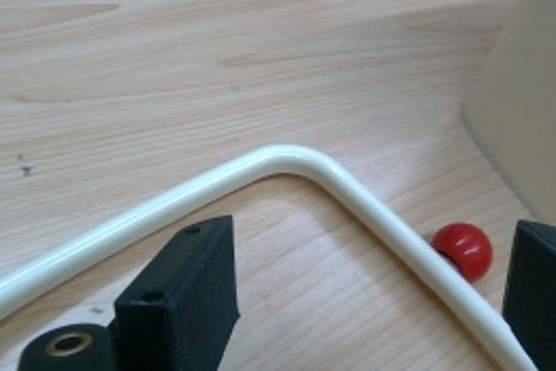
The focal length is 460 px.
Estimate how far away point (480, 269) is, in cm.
17.9
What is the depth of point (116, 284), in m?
0.163
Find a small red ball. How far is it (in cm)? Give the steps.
Location: (461, 242)
Opposite edges: (446, 227), (487, 268)
Apparent size = √((487 - 446)² + (268 - 227)²) = 58 px
Real size ≈ 2.2 cm
Distance from the camera = focal length × real size / apparent size = 460 × 2.2 / 58 = 17.4 cm
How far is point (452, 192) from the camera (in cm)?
21.8
